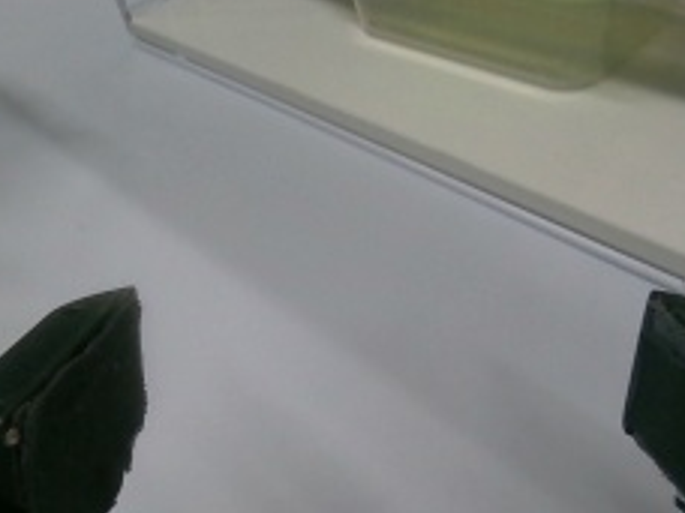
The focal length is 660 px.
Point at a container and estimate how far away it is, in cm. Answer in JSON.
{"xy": [536, 7], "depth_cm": 24.3}
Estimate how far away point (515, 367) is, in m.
0.197
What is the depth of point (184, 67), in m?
0.360
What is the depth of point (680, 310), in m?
0.087
